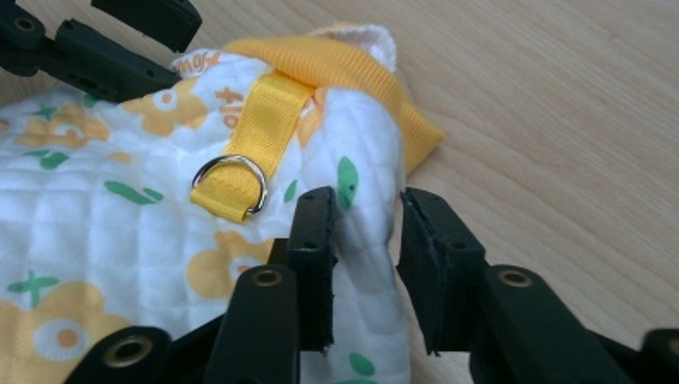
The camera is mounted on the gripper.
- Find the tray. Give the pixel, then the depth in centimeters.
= No tray in this image
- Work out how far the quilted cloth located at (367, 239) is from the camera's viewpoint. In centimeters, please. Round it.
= 8
